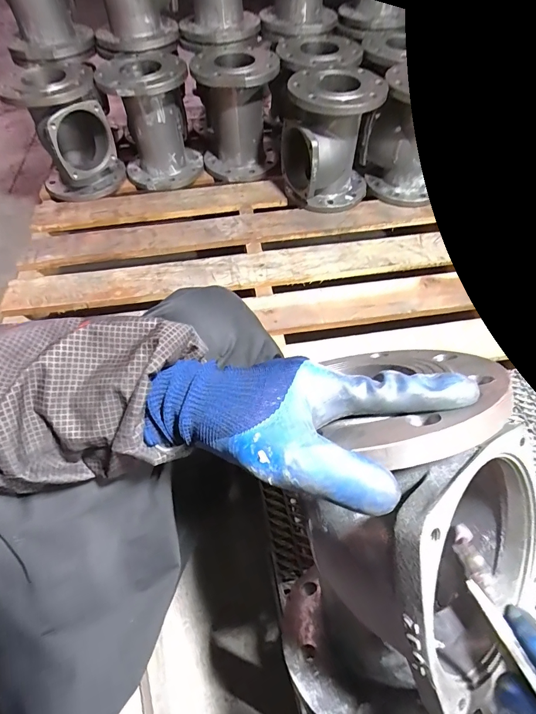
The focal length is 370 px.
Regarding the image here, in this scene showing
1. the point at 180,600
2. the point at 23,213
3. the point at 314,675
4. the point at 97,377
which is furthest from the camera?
the point at 23,213

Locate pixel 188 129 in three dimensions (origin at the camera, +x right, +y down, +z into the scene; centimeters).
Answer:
(-23.0, -65.7, 106.2)

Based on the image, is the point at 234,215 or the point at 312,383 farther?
the point at 234,215

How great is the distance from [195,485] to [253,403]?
0.50 m

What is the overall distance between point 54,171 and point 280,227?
0.61 m

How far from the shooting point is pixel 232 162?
96.2 centimetres

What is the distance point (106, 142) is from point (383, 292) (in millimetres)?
763

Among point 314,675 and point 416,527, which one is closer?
point 416,527

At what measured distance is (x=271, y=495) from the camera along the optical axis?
0.49 metres

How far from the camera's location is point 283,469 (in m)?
0.19

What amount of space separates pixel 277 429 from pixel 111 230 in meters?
0.90

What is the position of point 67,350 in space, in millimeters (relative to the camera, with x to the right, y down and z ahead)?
(-129, -4, 237)

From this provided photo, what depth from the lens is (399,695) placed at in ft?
0.92

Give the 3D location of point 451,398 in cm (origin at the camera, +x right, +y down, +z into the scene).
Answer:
(10.5, 2.4, 21.1)

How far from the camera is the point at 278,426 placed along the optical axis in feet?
0.65

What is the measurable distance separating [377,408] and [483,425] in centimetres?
5.8

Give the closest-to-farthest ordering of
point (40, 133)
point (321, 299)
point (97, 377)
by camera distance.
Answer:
point (97, 377), point (321, 299), point (40, 133)

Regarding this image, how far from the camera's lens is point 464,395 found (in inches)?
8.35

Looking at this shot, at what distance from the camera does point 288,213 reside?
35.84 inches

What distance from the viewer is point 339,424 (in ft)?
0.75

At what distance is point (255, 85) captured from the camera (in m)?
0.80

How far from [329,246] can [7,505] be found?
2.520 ft

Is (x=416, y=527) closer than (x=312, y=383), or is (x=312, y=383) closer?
(x=416, y=527)
